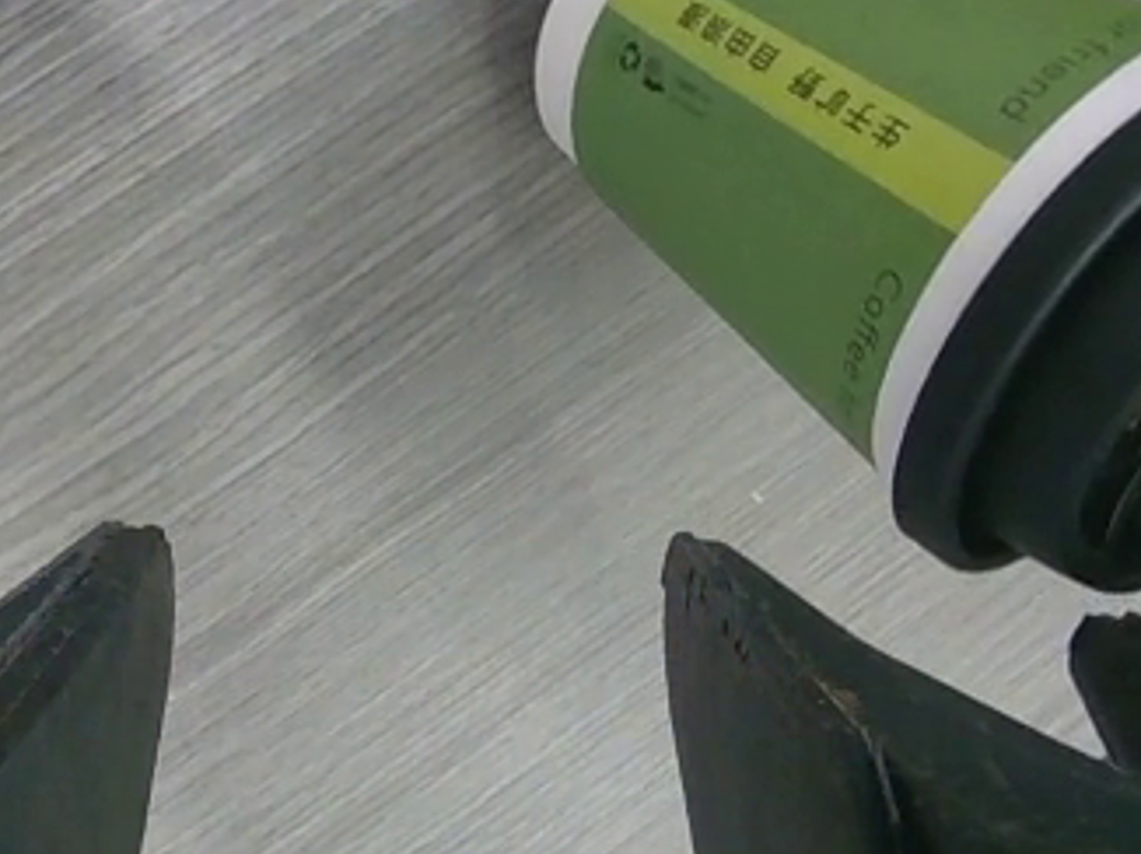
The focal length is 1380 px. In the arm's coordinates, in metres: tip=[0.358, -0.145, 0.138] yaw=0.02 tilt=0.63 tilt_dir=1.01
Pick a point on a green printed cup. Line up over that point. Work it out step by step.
Green printed cup: pixel (880, 131)
Spot straight below the gripper: (170, 264)
Error right in the picture ~ 0.077 m
Error up in the picture ~ 0.036 m
Picture right, in the arm's axes = (cos(yaw), sin(yaw)) = (cos(0.02), sin(0.02)) = (1.000, 0.020)
Picture up, in the arm's axes = (-sin(yaw), cos(yaw)) = (-0.020, 1.000)
Move = error right * picture right + error up * picture up = 0.077 * (1.000, 0.020) + 0.036 * (-0.020, 1.000) = (0.076, 0.038) m
Target = tip + move = (0.358, -0.145) + (0.076, 0.038) = (0.434, -0.107) m
Length of the move = sqrt(0.076**2 + 0.038**2) = 0.085 m
Lined up before moving (within 0.02 m)? 0.085 >= 0.02, so no
